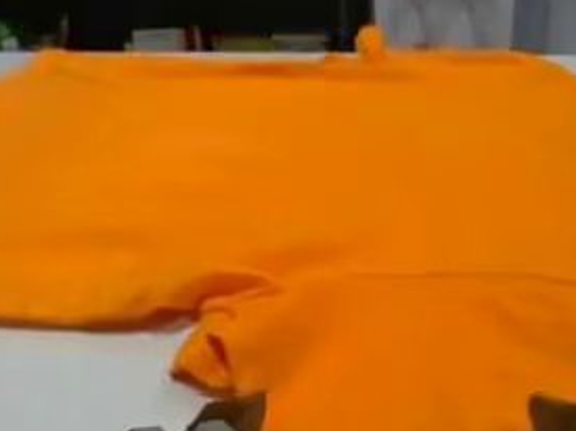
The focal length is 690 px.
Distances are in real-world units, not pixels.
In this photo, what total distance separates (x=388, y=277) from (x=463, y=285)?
0.035 metres

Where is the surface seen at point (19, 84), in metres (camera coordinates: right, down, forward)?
(-0.232, -0.114, 0.636)

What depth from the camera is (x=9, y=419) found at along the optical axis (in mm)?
255

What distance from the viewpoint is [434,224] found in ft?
1.165

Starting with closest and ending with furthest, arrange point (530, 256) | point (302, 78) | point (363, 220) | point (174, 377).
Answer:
point (174, 377) → point (530, 256) → point (363, 220) → point (302, 78)

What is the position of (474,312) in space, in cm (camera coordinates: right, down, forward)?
(7.6, 4.0, 27.1)

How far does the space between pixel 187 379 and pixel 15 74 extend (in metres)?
0.492

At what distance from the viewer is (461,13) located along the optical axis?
1.462m

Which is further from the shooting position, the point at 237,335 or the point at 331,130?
the point at 331,130

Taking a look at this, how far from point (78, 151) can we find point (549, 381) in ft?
1.165

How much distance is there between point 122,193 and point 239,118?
13.6 centimetres

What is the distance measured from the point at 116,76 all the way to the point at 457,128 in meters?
0.319

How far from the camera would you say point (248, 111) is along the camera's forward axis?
53.3cm

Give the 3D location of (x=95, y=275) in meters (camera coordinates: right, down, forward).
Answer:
(-0.088, 0.028, 0.331)

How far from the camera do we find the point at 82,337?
296mm

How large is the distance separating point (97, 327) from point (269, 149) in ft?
0.661

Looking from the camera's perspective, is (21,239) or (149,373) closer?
(149,373)

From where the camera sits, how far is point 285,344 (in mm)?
268

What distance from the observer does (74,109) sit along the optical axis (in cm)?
56.7

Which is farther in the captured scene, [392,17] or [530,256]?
[392,17]

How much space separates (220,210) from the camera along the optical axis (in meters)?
0.388

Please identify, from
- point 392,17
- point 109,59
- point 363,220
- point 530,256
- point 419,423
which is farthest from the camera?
point 392,17

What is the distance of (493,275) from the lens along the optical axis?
0.978 feet
